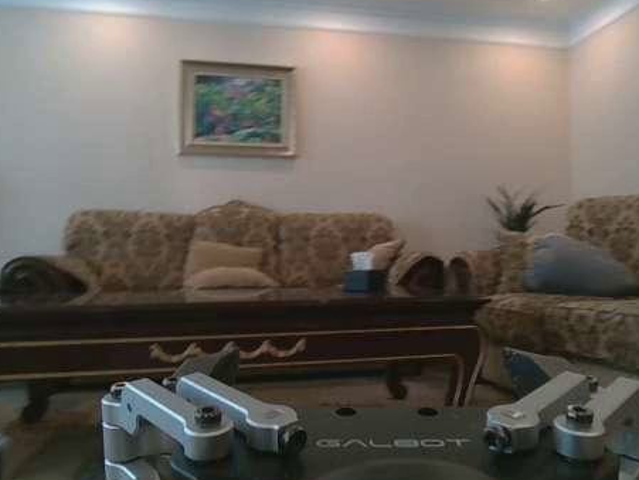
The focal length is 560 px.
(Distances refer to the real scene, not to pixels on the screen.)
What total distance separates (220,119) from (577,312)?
107.79 inches

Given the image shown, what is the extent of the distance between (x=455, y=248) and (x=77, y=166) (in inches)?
104.80

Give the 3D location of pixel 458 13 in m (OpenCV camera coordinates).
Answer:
(1.067, -1.741, 4.170)

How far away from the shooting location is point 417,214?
4046 millimetres

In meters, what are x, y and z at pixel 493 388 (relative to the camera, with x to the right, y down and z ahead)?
(0.828, 0.707, 2.600)

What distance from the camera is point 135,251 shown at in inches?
134.23

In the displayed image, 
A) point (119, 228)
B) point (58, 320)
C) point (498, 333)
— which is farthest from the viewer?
point (119, 228)

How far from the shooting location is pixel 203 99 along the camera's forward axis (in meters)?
3.840

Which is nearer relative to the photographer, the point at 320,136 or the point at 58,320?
the point at 58,320

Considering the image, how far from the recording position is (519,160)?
165.70 inches

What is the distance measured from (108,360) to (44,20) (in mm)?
2993

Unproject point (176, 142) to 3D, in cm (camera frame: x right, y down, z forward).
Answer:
(-96.7, -66.4, 380.3)

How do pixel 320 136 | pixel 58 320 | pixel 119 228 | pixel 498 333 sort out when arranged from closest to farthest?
pixel 58 320
pixel 498 333
pixel 119 228
pixel 320 136

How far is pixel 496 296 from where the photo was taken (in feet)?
8.415

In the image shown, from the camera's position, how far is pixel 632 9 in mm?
3652

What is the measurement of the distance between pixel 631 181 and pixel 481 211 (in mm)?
1035

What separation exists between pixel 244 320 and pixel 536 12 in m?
3.688

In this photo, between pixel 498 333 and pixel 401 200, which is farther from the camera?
pixel 401 200

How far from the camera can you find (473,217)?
4.114 metres

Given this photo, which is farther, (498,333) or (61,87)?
(61,87)

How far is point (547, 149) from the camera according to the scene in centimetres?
426.0

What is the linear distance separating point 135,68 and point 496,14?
271.9 cm

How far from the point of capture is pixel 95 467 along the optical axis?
1.743 metres
